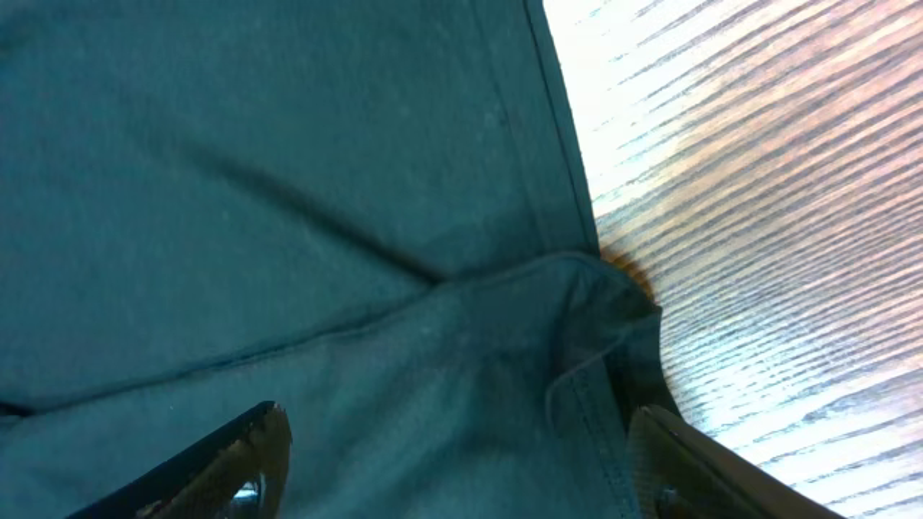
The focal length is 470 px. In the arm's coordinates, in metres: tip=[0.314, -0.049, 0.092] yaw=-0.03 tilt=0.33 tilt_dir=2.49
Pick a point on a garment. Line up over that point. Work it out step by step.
Garment: pixel (299, 231)
Spot straight below the gripper: (527, 285)
Error right in the picture ~ -0.108 m
Error up in the picture ~ 0.017 m
Picture right, in the arm's axes = (cos(yaw), sin(yaw)) = (cos(-0.03), sin(-0.03)) = (1.000, -0.030)
Picture up, in the arm's axes = (-sin(yaw), cos(yaw)) = (0.030, 1.000)
Move = error right * picture right + error up * picture up = -0.108 * (1.000, -0.030) + 0.017 * (0.030, 1.000) = (-0.107, 0.020) m
Target = tip + move = (0.314, -0.049) + (-0.107, 0.020) = (0.207, -0.029) m
Length of the move = sqrt((-0.107)**2 + 0.020**2) = 0.109 m
Lined up before the move (within 0.02 m)? 0.109 >= 0.02, so no
